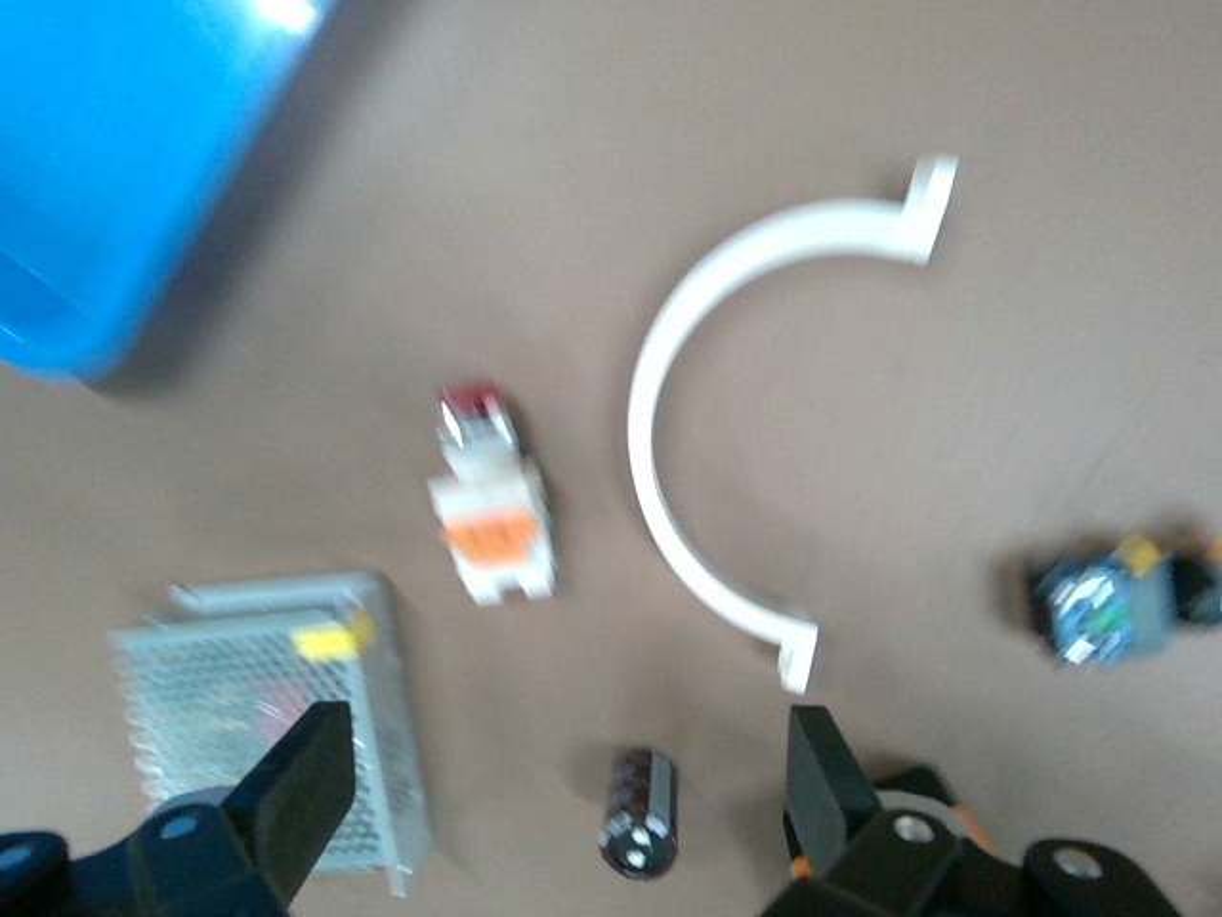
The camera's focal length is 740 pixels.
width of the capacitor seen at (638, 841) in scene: 3 centimetres.
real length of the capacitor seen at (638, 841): 5 centimetres.
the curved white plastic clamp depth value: 25 centimetres.
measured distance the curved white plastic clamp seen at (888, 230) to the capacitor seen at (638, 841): 24 centimetres.
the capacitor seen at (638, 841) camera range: 27 centimetres.
